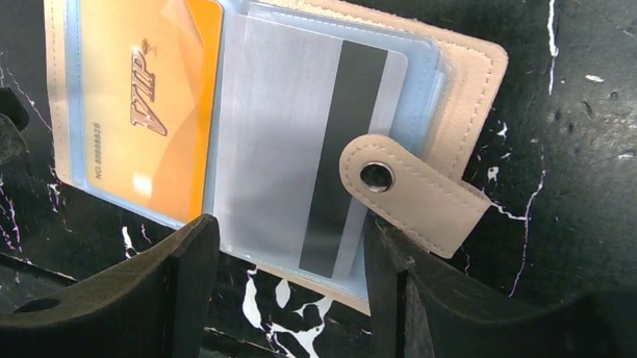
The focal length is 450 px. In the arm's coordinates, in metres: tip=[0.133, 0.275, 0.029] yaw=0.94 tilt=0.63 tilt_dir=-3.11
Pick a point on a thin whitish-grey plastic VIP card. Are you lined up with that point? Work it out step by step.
Thin whitish-grey plastic VIP card: at (312, 84)
Where the gripper would land, going straight down: (298, 215)
Offset right in the picture ≈ 0.005 m
Offset up in the picture ≈ 0.046 m
Picture right, in the arm's axes = (cos(yaw), sin(yaw)) = (cos(0.94), sin(0.94)) = (0.590, 0.808)
Picture up, in the arm's axes = (-sin(yaw), cos(yaw)) = (-0.808, 0.590)
Move = offset right · picture right + offset up · picture up = 0.005 · (0.590, 0.808) + 0.046 · (-0.808, 0.590) = (-0.034, 0.031) m
Goal = tip + move = (0.133, 0.275) + (-0.034, 0.031) = (0.099, 0.306) m
Distance to move = √((-0.034)² + 0.031²) = 0.046 m
Lined up (within 0.02 m)? 0.046 ≥ 0.02, so no
